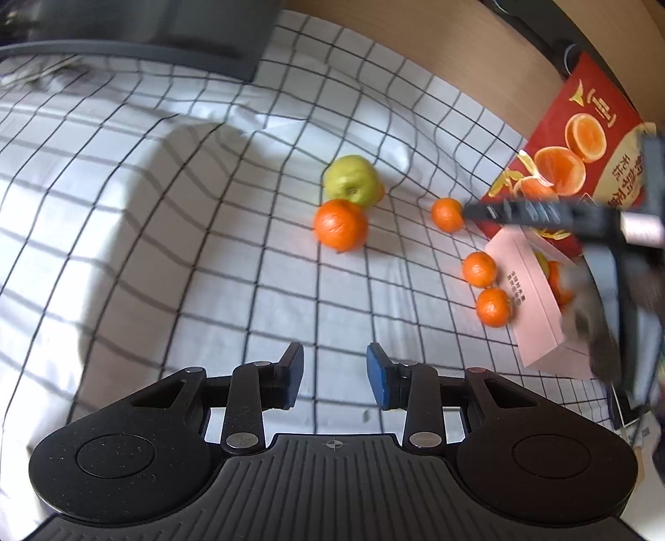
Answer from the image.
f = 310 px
larger camera distance the white cloth @ <232, 266> or the small orange @ <447, 214>	the small orange
the green apple @ <352, 180> depth	28 centimetres
the big orange @ <341, 225> camera distance	25 centimetres
depth at the red package @ <582, 137>	30 centimetres
point <543, 383> distance to camera	29 centimetres
lens-to-point <519, 54> distance	30 centimetres
